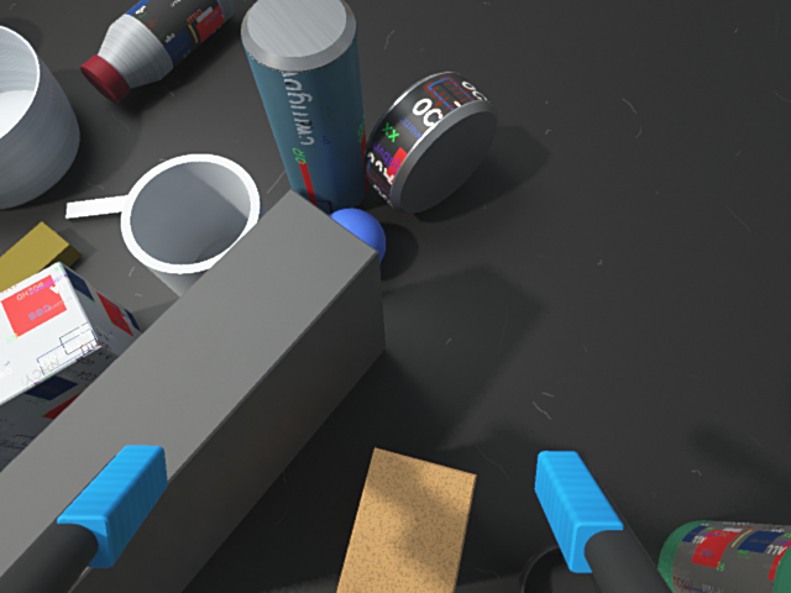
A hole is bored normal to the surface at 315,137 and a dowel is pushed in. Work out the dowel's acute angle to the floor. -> ~0°
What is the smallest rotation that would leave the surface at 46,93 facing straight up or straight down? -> ~89°
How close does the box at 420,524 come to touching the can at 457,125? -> ~14.7 cm
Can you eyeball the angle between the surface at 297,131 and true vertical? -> ~0°
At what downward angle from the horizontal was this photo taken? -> ~69°
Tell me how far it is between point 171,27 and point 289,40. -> ~19.3 cm
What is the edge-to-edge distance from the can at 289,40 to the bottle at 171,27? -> ~12.6 cm
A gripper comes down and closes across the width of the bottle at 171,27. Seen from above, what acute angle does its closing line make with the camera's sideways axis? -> ~35°
